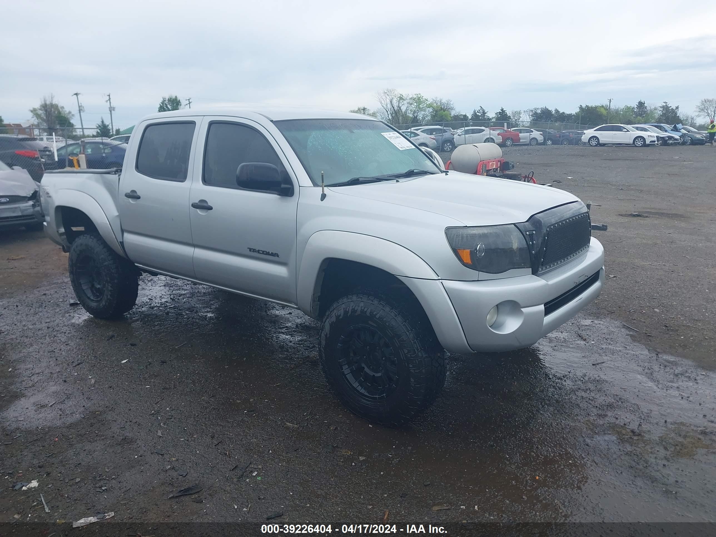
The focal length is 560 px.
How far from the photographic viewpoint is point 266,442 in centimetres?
340

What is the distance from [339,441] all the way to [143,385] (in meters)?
1.70

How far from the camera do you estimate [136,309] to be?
5.99m

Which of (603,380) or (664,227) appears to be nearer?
(603,380)

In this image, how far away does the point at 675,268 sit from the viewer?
6809mm

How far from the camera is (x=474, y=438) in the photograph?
11.1ft

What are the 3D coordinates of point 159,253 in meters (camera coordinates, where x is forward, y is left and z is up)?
(4.66, 1.66, 0.13)

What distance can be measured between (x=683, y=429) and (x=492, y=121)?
3800cm

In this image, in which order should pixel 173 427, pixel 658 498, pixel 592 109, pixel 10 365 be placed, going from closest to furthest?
pixel 658 498, pixel 173 427, pixel 10 365, pixel 592 109

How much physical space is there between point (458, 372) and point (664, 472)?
5.23 feet

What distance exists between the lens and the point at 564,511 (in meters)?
2.74

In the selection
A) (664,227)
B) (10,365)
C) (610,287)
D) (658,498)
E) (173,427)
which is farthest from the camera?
(664,227)

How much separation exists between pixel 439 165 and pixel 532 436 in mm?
2846

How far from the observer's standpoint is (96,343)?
16.5ft

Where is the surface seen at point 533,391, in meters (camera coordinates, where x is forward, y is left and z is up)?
(3.96, -1.25, -0.88)

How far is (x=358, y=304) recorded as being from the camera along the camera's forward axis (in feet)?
11.1

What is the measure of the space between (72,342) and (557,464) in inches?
166

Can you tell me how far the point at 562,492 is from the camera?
287 cm

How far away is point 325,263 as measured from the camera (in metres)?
3.58

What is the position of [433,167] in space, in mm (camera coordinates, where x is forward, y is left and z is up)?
(4734, -643, 861)

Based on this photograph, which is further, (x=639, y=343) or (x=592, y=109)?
(x=592, y=109)

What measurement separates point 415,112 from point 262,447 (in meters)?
64.0

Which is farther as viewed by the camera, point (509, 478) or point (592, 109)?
point (592, 109)
